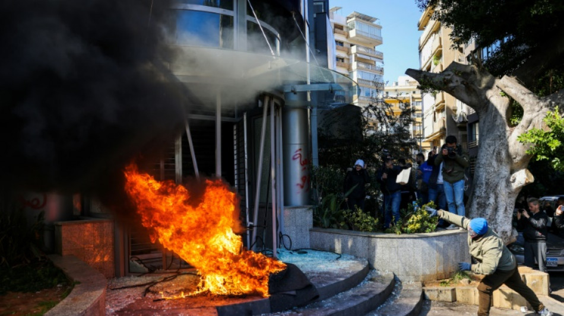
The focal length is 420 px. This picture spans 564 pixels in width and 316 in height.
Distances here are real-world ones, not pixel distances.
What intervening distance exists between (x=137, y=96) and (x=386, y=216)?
5915 mm

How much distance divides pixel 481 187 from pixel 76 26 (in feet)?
27.2

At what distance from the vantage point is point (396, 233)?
7895mm

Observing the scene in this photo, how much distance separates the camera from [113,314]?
15.7 ft

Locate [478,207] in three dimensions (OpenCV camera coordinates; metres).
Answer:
(4.26, 1.08, 9.13)

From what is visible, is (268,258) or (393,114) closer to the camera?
(268,258)

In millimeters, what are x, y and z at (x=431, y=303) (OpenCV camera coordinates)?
(2482, 2408, 6988)

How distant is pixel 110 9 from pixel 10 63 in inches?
50.0

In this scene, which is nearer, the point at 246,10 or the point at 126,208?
the point at 126,208

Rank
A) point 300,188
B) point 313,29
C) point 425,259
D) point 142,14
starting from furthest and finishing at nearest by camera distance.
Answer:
point 313,29
point 300,188
point 425,259
point 142,14

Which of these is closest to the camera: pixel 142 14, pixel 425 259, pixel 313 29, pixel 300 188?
pixel 142 14

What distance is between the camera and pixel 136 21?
17.1ft

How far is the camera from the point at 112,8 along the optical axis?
193 inches

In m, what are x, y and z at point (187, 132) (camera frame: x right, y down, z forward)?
(-1.42, -0.39, 6.37)

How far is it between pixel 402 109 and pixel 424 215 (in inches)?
350

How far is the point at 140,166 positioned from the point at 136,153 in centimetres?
30

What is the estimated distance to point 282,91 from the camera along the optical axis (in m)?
7.39

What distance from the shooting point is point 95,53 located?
4770mm

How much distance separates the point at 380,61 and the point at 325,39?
60.0m

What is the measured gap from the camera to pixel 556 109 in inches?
306

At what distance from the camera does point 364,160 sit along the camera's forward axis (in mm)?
13953

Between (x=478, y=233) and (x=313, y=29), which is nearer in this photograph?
(x=478, y=233)

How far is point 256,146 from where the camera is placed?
348 inches
